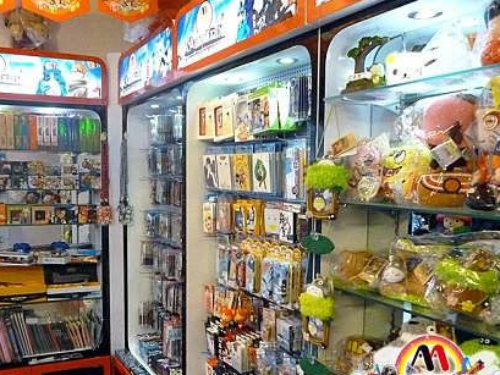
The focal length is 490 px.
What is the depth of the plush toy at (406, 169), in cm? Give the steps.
Edges: (407, 144), (407, 202)
Real size ≈ 14.9 cm
Apparent size = 202 - 144 = 58 px
Distance from the camera = focal length · real size / apparent size = 490 · 14.9 / 58 = 125.9 cm
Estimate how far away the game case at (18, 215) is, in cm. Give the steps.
Edges: (7, 214), (31, 214)
Real size ≈ 13.3 cm
Apparent size = 31 - 7 = 24 px
Distance from the camera = focal length · real size / apparent size = 490 · 13.3 / 24 = 271.5 cm
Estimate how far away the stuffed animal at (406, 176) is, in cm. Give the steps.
Edges: (407, 144), (407, 202)
Real size ≈ 14.9 cm
Apparent size = 202 - 144 = 58 px
Distance from the camera = focal length · real size / apparent size = 490 · 14.9 / 58 = 125.9 cm
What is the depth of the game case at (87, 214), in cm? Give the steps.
Edges: (77, 214), (97, 214)
Real size ≈ 11.5 cm
Apparent size = 97 - 77 = 20 px
Distance from the camera = focal length · real size / apparent size = 490 · 11.5 / 20 = 281.8 cm
